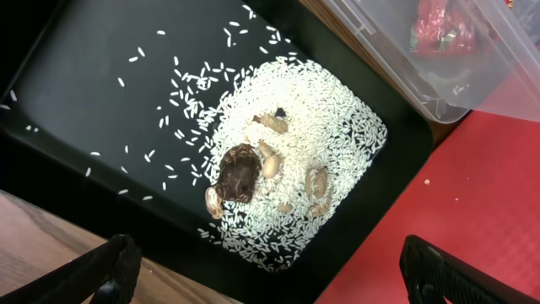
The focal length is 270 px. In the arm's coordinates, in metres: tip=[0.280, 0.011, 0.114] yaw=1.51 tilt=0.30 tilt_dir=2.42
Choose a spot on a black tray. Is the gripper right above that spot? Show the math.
Black tray: at (45, 159)
Spot straight below the gripper: (242, 172)
Offset right in the picture ~ -0.132 m
Offset up in the picture ~ 0.007 m
Picture right, in the arm's axes = (cos(yaw), sin(yaw)) = (cos(1.51), sin(1.51)) = (0.061, 0.998)
Picture up, in the arm's axes = (-sin(yaw), cos(yaw)) = (-0.998, 0.061)
Move = offset right * picture right + offset up * picture up = -0.132 * (0.061, 0.998) + 0.007 * (-0.998, 0.061) = (-0.015, -0.131) m
Goal = tip + move = (0.280, 0.011) + (-0.015, -0.131) = (0.265, -0.120) m
Length of the move = sqrt((-0.015)**2 + (-0.131)**2) = 0.132 m
Lined up (within 0.02 m)? 0.132 >= 0.02, so no
